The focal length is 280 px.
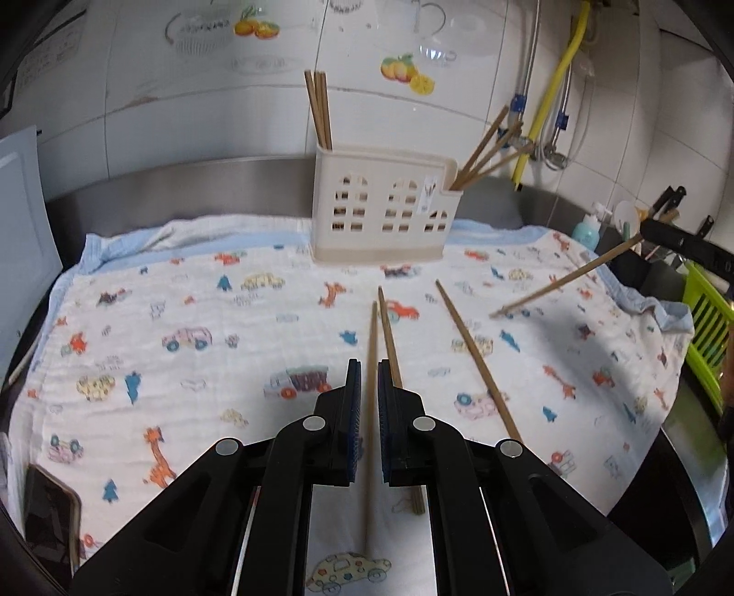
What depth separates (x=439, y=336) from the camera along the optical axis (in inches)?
11.05

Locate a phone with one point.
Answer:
(48, 518)

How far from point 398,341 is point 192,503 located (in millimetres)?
233

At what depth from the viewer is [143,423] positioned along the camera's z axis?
0.481 feet

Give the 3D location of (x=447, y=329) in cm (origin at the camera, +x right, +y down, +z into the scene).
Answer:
(8.1, 3.5, 29.0)

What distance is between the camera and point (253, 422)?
0.178 m

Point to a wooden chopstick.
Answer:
(372, 339)

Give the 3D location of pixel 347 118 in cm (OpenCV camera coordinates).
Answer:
(-3.4, -27.1, 37.0)

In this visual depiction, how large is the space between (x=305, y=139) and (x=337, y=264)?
0.204 meters

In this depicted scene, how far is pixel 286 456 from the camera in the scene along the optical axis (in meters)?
0.062

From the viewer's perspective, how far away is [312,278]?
32.3cm

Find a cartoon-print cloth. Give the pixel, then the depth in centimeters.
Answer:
[184, 321], 23.7 centimeters

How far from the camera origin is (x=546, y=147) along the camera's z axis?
48.4 centimetres

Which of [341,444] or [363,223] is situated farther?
[363,223]

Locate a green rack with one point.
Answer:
(707, 321)

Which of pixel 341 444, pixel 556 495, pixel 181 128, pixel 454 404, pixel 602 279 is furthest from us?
pixel 602 279

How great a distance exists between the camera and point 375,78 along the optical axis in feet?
1.108

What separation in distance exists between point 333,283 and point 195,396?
19.6cm

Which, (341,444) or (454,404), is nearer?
(341,444)

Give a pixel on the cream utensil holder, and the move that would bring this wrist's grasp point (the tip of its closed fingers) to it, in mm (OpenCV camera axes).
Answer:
(383, 216), offset (17, -131, 200)

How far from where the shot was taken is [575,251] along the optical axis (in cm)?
50.4

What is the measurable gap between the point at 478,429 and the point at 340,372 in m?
0.125
